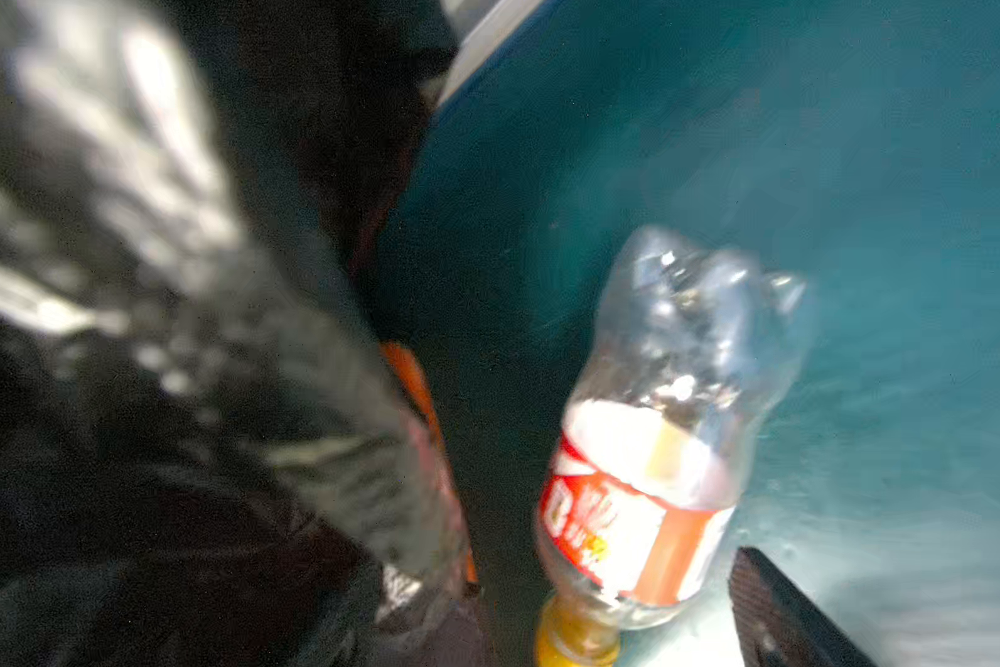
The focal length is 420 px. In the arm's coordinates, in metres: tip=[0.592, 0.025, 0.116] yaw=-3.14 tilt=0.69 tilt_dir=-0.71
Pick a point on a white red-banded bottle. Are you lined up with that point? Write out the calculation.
White red-banded bottle: at (629, 559)
Going straight down, the gripper lands at: (600, 515)
Offset right in the image ~ 0.008 m
Offset up in the image ~ -0.011 m
Image right, in the arm's axes = (cos(yaw), sin(yaw)) = (cos(-3.14), sin(-3.14)) = (-1.000, -0.002)
Image up, in the arm's axes = (-sin(yaw), cos(yaw)) = (0.002, -1.000)
Move = offset right * image right + offset up * image up = 0.008 * (-1.000, -0.002) + (-0.011) * (0.002, -1.000) = (-0.008, 0.011) m
New position = tip + move = (0.592, 0.025) + (-0.008, 0.011) = (0.584, 0.036) m
Distance to move = sqrt((-0.008)**2 + 0.011**2) = 0.014 m
Lined up (within 0.02 m)? 0.014 < 0.02, so yes
